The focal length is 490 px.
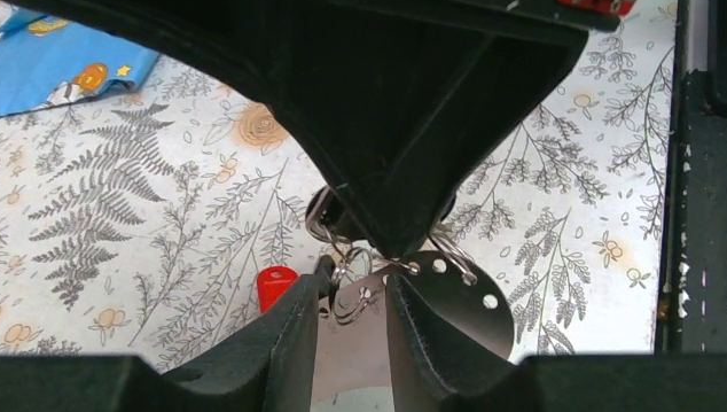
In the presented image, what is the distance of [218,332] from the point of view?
253mm

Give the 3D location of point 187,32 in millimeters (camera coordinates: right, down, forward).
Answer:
(-26, -26, 73)

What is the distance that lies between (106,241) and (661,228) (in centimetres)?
30.9

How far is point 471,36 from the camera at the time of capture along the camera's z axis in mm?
92

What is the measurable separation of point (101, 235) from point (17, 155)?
0.125 m

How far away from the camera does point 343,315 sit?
15.7 cm

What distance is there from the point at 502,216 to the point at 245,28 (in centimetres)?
20.1

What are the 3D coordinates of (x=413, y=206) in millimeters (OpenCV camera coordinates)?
(13, 0, 132)

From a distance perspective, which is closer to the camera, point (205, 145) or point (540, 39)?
point (540, 39)

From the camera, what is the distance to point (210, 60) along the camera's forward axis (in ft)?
0.253

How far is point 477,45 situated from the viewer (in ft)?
0.304

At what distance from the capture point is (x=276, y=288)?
242 mm

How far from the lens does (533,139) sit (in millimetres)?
276

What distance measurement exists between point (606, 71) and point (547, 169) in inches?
3.10

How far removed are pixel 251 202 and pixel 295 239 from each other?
0.041 m

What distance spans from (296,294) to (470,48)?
0.070 metres

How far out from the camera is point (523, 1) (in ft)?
0.261

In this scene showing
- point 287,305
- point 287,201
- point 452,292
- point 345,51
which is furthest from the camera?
point 287,201

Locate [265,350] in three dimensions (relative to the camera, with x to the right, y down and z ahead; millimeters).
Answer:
(-17, 25, 85)

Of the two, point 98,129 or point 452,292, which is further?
point 98,129

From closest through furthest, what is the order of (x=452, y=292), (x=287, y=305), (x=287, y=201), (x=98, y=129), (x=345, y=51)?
(x=345, y=51) < (x=287, y=305) < (x=452, y=292) < (x=287, y=201) < (x=98, y=129)

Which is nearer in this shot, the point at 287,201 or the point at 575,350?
the point at 575,350

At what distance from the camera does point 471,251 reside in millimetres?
248
